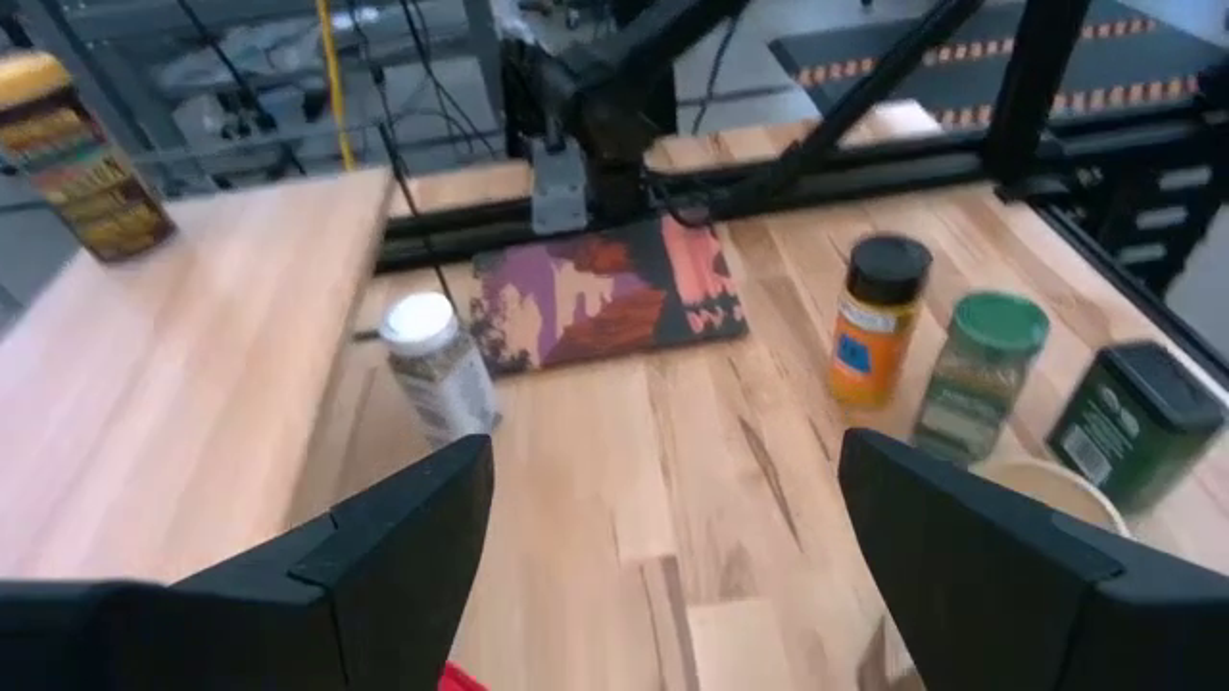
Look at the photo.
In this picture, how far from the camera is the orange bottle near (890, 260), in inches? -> Roughly 13.7 in.
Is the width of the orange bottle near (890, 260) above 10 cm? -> No
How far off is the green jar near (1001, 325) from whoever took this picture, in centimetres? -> 31.1 cm from the camera.
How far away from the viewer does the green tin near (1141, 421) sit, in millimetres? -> About 305 mm from the camera.
